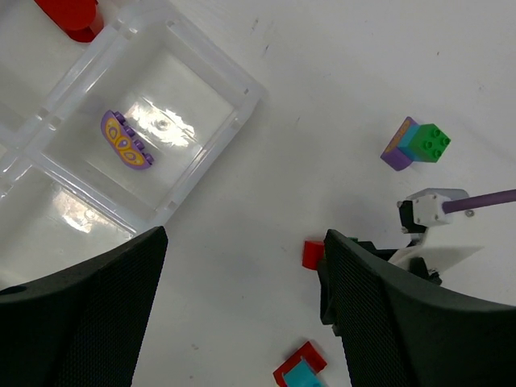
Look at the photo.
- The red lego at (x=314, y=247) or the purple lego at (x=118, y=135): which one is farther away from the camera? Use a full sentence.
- Of the red lego at (x=314, y=247) and the purple lego at (x=118, y=135), the more distant from the viewpoint is the red lego.
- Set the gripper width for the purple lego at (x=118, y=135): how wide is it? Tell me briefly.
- Width-wise, the purple lego at (x=118, y=135) comes in at 1.0 inches.
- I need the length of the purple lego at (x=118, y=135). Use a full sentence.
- At its longest, the purple lego at (x=118, y=135) measures roughly 2.4 inches.
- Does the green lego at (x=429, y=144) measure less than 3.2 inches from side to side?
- Yes.
